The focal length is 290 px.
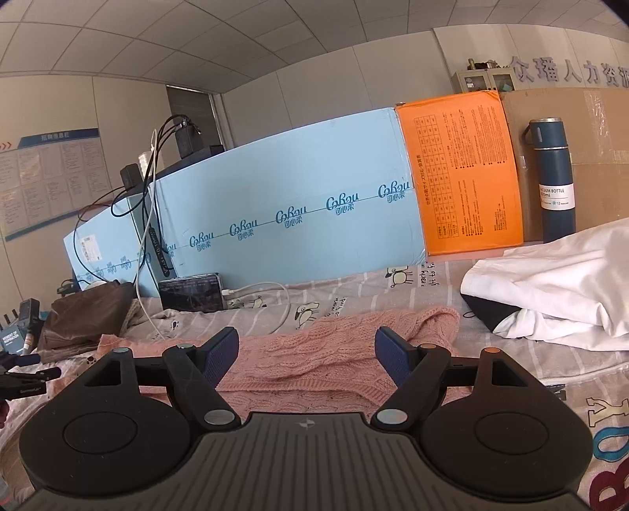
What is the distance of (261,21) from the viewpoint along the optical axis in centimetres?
220.3

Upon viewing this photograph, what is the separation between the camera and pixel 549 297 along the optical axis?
0.206m

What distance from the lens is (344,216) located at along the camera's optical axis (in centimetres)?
47.2

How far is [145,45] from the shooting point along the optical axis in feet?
6.229

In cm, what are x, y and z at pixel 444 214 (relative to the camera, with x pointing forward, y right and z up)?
(48.5, 25.2, 8.6)

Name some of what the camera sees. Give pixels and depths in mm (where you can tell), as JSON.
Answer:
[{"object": "blue vacuum bottle", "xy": [554, 181]}, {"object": "white garment", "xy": [558, 283]}, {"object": "sweater", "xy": [315, 354], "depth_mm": 274}, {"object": "orange board", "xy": [460, 173], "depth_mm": 445}]

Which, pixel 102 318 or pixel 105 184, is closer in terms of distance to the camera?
pixel 102 318

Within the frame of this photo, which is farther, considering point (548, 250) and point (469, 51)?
point (469, 51)

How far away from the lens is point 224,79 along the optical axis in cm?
349.9

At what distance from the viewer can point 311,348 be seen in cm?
28.8

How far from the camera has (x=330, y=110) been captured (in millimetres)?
3685

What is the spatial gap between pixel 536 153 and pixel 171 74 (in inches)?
147.70

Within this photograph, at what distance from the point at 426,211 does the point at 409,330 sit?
312 millimetres

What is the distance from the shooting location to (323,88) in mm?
3593

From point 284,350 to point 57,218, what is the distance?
2.450 m

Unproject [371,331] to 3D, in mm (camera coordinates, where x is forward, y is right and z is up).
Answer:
(291, 69, -71)

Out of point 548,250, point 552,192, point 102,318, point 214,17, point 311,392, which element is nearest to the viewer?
point 311,392

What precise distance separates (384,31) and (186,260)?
4.010 metres
